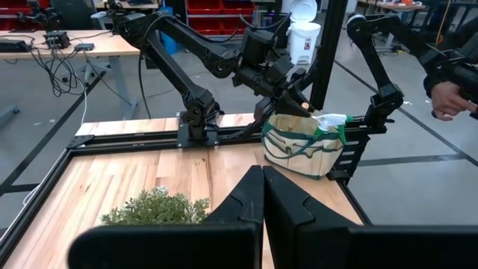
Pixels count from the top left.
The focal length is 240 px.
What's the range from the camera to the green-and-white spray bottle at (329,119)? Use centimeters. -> Somewhere near 59.9 cm.
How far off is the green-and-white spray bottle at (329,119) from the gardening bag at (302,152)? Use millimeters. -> I get 108 mm.
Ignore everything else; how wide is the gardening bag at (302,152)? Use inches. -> I'd estimate 7.9 in.
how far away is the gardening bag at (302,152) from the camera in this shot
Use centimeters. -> Somewhere near 58.2 cm.
